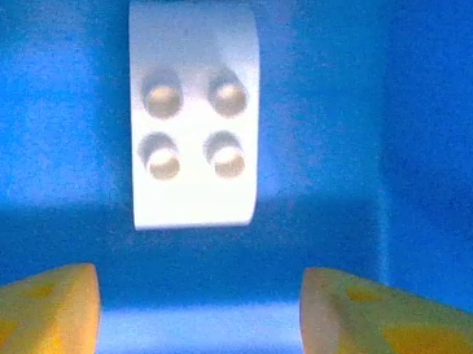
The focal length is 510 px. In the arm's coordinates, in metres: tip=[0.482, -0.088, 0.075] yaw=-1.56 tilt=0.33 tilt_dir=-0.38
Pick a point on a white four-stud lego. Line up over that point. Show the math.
White four-stud lego: at (192, 113)
Going straight down, the gripper lands at: (180, 218)
Gap right in the image: about 0.003 m
Gap up in the image: about 0.028 m
Image right, in the arm's axes = (cos(yaw), sin(yaw)) = (cos(-1.56), sin(-1.56)) = (0.011, -1.000)
Image up, in the arm's axes = (-sin(yaw), cos(yaw)) = (1.000, 0.011)
Move = gap right * image right + gap up * image up = 0.003 * (0.011, -1.000) + 0.028 * (1.000, 0.011) = (0.028, -0.003) m
Target = tip + move = (0.482, -0.088) + (0.028, -0.003) = (0.510, -0.091) m
Distance to move = sqrt(0.028^2 + (-0.003)^2) = 0.028 m
Lined up before the move (within 0.02 m)? 0.028 >= 0.02, so no
